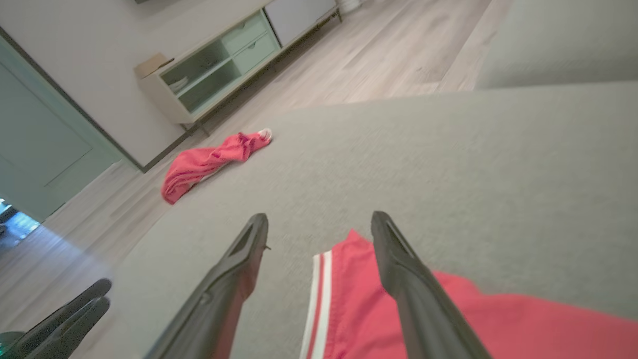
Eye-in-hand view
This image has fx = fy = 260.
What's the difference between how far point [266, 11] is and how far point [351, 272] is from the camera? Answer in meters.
1.96 m
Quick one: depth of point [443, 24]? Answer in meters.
1.60 m
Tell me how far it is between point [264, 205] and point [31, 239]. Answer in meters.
3.05 m
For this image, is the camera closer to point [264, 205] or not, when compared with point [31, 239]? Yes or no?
yes
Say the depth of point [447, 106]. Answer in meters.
0.33 m
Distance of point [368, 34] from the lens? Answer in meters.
2.11 m
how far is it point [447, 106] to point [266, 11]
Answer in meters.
2.26 m
